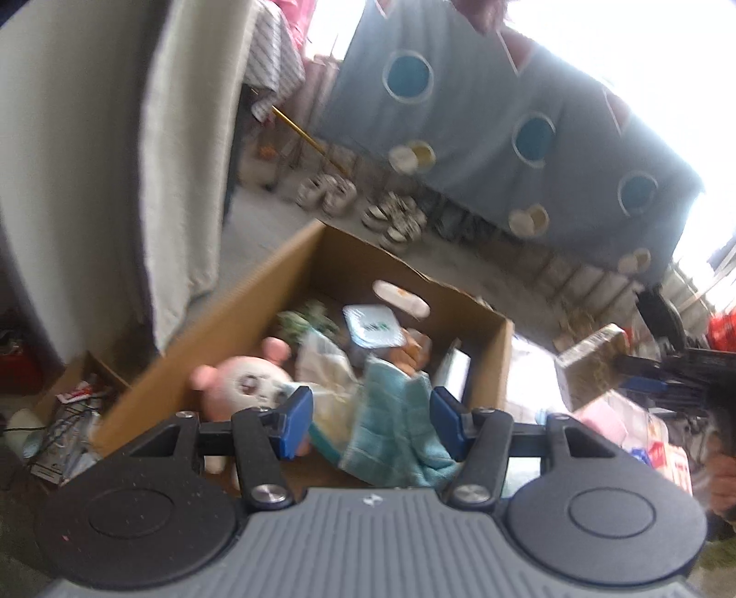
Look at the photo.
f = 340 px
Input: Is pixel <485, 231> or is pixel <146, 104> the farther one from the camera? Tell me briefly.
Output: Between pixel <485, 231> and pixel <146, 104>, the object deeper in the scene is pixel <485, 231>.
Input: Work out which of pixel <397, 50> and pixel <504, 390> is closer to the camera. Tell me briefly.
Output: From the camera's viewpoint, the closer of pixel <397, 50> and pixel <504, 390> is pixel <504, 390>.
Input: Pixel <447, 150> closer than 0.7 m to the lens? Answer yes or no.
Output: no
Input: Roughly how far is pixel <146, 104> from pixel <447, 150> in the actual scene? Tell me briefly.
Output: The real-world distance between pixel <146, 104> and pixel <447, 150> is approximately 1.21 m.
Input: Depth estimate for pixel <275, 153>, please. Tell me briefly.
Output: Pixel <275, 153> appears at a camera distance of 1.46 m.
